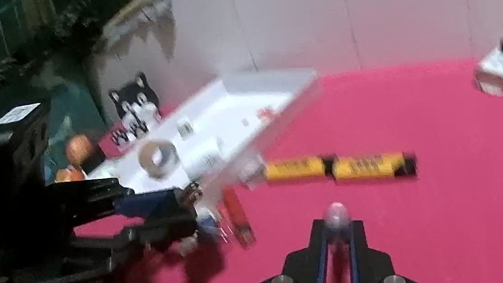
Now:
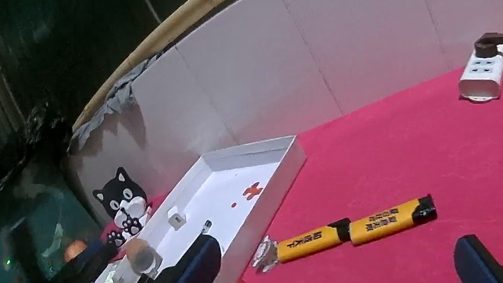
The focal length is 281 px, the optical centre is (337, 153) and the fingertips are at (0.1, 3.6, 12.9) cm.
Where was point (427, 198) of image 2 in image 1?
[412, 157]
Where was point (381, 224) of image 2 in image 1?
[364, 169]
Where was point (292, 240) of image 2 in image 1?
[282, 164]
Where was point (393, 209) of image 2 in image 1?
[378, 158]
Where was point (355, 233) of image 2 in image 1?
[339, 172]
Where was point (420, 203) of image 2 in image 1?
[404, 160]
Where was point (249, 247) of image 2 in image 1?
[245, 162]
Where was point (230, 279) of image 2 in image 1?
[221, 185]
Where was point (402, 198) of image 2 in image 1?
[390, 150]
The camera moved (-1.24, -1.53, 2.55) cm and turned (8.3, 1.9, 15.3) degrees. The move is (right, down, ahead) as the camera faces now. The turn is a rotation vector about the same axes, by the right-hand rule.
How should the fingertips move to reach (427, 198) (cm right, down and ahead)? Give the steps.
In image 1: (412, 157)
Lens distortion: too large to triangulate
Estimated depth ~ 23.0 cm
Right of the camera ~ 7.8 cm
Down from the camera ~ 3.8 cm
From the fingertips = (right, down, depth) - fingertips = (7.8, 3.8, 23.0) - (0.1, 3.6, 12.9) = (7.7, 0.2, 10.1) cm
Would the fingertips close on that exact spot? no
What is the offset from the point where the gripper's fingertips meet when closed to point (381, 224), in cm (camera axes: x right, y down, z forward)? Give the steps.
In image 1: (364, 169)
Lens distortion: too large to triangulate
Estimated depth ~ 23.3 cm
Right of the camera ~ 3.8 cm
Down from the camera ~ 6.1 cm
From the fingertips = (right, down, depth) - fingertips = (3.8, 6.1, 23.3) - (0.1, 3.6, 12.9) = (3.7, 2.5, 10.4) cm
Would the fingertips close on that exact spot? no
